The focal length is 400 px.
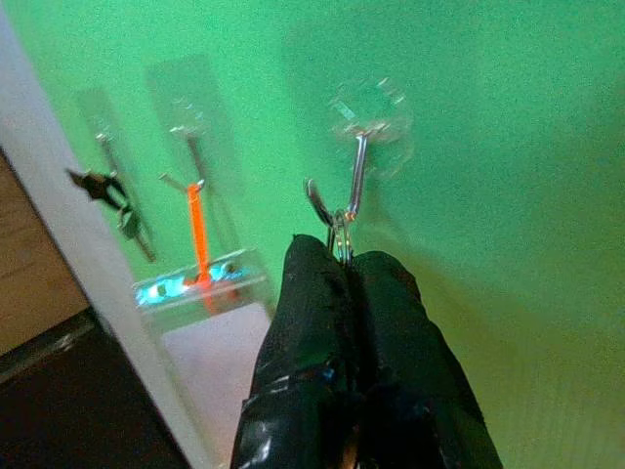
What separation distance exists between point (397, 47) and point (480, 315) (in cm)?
6.4

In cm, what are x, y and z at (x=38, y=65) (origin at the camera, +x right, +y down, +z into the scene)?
(-17.5, -10.4, 25.1)

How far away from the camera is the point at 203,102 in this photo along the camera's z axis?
0.448ft

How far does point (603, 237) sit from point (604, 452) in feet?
0.188

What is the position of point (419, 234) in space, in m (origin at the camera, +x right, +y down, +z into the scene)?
(0.026, 0.001, 0.096)

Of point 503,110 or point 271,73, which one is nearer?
point 503,110

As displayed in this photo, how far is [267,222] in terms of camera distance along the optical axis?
0.144 meters

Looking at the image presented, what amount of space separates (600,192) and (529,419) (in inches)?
2.58

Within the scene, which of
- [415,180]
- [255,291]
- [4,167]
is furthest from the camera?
[4,167]

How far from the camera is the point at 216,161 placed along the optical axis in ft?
0.489

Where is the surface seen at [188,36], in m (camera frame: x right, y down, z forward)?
(-0.040, -0.062, 0.126)

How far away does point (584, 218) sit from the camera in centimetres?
7.0

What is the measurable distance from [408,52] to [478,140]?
0.022 meters

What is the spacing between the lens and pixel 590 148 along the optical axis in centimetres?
6.4

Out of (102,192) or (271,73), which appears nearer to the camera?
(271,73)

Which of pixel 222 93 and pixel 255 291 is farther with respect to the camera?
pixel 255 291

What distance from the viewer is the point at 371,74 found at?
0.087m

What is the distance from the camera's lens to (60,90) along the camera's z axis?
24.2cm

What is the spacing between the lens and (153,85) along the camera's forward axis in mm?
154

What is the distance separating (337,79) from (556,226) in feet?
0.185

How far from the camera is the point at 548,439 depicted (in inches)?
3.96

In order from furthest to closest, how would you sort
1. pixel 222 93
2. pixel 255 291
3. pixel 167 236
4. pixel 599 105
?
pixel 167 236
pixel 255 291
pixel 222 93
pixel 599 105

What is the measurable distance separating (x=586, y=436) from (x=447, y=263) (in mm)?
52
